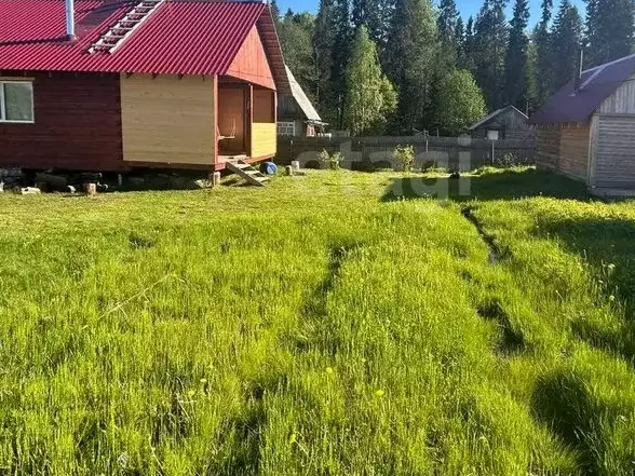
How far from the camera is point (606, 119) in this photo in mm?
14690

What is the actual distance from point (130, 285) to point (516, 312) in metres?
4.45

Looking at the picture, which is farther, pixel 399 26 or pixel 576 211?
pixel 399 26

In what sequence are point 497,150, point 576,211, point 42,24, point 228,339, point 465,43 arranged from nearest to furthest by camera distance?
point 228,339
point 576,211
point 42,24
point 497,150
point 465,43

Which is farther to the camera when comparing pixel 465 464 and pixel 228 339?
pixel 228 339

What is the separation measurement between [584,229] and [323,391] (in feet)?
24.3

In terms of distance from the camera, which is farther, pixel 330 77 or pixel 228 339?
pixel 330 77

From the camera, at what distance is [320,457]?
3046mm

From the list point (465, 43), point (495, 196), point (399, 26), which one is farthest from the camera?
point (465, 43)

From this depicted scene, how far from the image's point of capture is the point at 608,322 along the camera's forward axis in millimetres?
4699

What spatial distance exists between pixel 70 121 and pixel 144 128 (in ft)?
7.41

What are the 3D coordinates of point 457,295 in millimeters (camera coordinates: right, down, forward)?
(1687, 664, 5615)

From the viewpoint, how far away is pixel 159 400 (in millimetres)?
3742

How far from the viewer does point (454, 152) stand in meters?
27.3

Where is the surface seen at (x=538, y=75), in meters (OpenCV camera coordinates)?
(26.86, -19.77, 52.54)

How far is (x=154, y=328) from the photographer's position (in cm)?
487

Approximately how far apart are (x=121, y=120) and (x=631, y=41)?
5336 cm

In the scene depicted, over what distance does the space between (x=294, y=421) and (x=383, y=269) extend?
10.7 feet

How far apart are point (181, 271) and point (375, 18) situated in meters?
57.0

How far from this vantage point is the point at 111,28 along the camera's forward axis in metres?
15.6

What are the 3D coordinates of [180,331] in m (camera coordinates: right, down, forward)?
(-1.23, 0.83, 4.81)

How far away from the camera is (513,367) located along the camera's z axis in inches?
155

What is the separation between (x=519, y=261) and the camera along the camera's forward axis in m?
6.95
